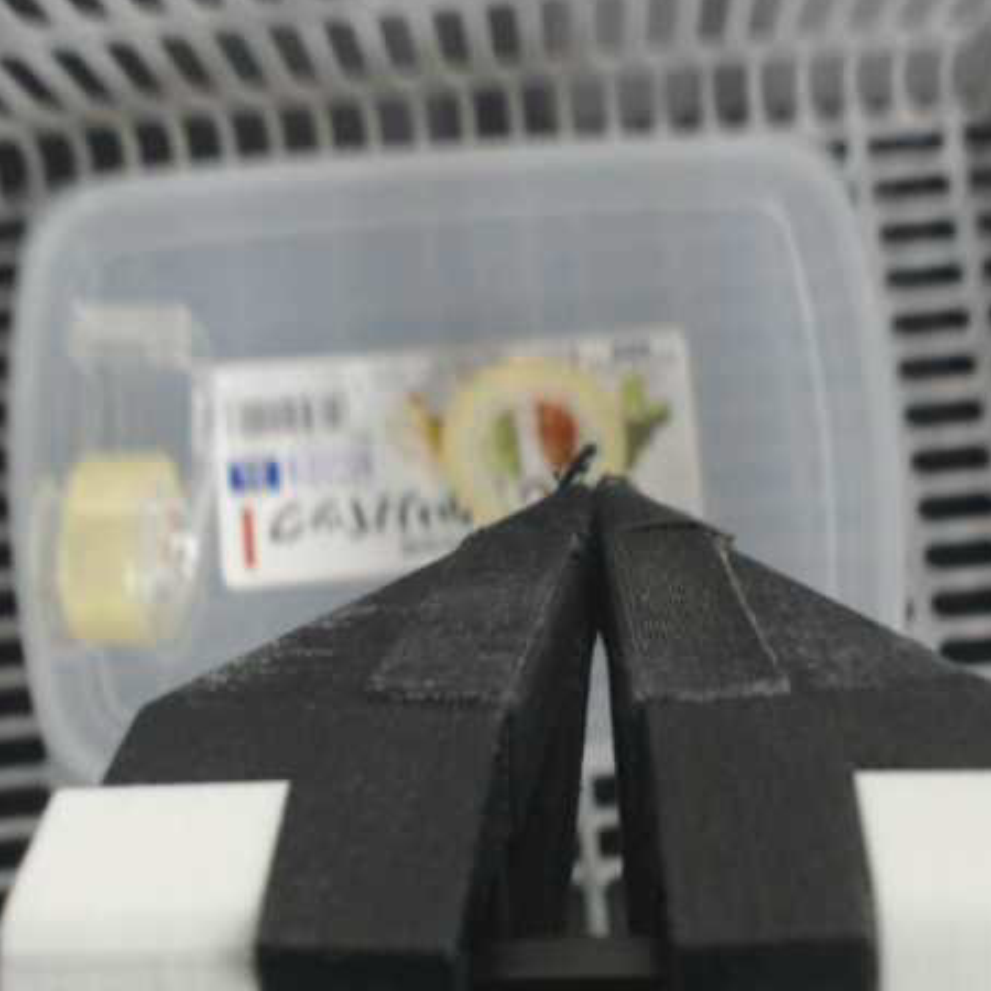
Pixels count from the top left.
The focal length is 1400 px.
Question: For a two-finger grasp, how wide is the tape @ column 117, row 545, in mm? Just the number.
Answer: 31

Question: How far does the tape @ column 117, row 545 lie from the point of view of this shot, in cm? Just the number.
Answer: 29.6

